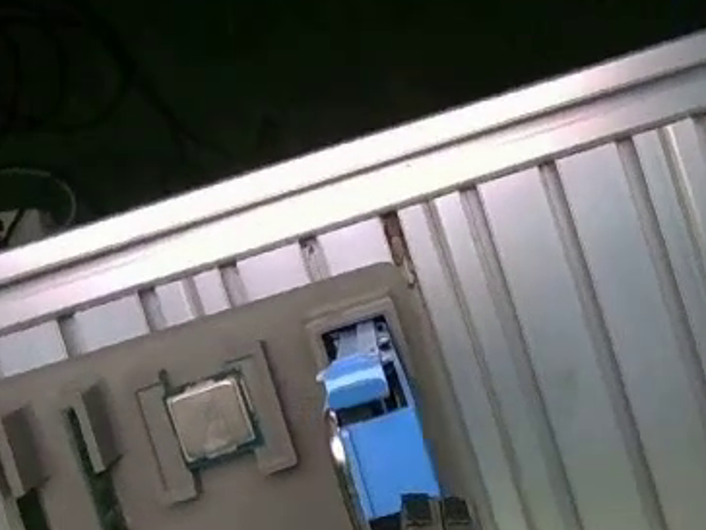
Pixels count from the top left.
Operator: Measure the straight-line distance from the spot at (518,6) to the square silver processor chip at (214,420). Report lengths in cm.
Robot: It comes to 100.8cm.
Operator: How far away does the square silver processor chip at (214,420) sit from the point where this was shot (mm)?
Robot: The camera is 345mm from the square silver processor chip at (214,420).
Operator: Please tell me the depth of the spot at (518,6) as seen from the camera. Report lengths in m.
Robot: Its depth is about 1.175m.
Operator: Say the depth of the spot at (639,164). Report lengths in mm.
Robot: Approximately 360mm.
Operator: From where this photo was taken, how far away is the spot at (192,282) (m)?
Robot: It's roughly 0.363m from the lens.
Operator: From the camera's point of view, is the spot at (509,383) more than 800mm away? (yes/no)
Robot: no
